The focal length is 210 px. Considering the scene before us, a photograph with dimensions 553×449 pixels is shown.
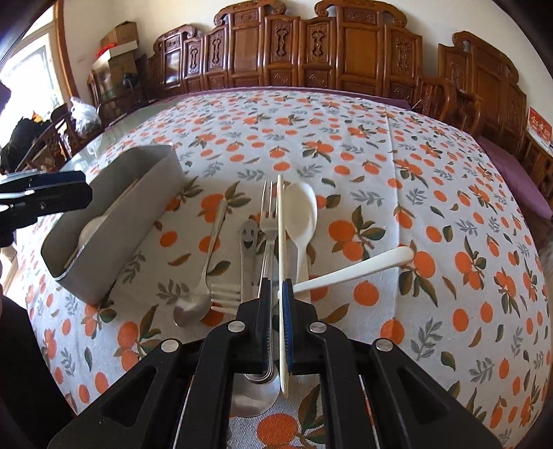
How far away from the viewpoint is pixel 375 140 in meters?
0.304

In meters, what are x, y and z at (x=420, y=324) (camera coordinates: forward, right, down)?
(0.125, 0.111, 0.070)

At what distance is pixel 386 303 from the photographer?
14.1 cm

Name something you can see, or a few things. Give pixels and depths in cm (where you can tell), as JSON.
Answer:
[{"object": "white spoon", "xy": [302, 214], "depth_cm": 19.1}, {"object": "white chopstick", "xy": [281, 225]}, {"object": "metal spoon", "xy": [207, 262], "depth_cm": 17.7}, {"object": "tray", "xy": [114, 221], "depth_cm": 15.9}, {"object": "fork", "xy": [268, 214], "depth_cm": 20.8}]

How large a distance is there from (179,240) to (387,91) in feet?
4.033

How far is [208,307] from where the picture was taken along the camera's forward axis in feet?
0.474

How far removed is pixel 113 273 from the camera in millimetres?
165

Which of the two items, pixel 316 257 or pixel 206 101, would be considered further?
pixel 206 101

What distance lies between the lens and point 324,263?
0.169 metres

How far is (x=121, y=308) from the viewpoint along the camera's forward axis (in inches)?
5.91

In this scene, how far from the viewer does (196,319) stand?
0.463 ft

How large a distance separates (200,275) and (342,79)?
123.3cm

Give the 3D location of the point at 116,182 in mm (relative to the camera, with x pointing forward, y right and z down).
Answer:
(246, -237, -75)

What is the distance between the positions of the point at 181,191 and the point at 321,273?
7.75 inches

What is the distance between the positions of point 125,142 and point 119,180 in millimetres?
304

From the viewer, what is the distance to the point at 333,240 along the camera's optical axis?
0.183 meters

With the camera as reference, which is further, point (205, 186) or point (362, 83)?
point (362, 83)

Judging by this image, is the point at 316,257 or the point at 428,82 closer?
the point at 316,257
